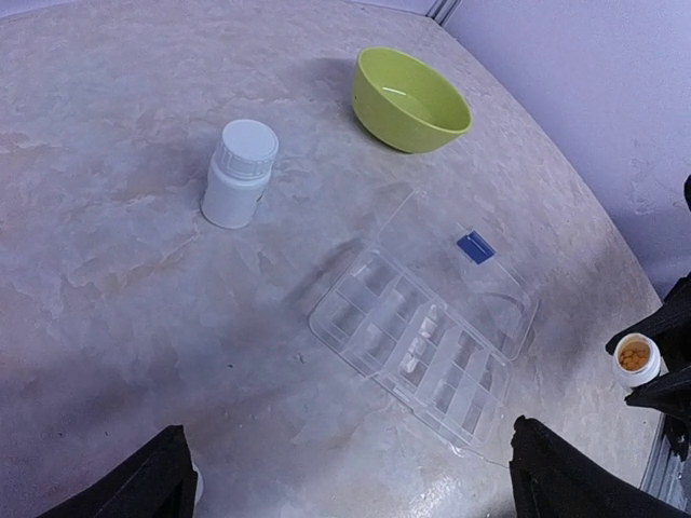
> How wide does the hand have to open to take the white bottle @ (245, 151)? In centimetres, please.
3.1
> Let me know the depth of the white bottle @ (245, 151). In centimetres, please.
16.9
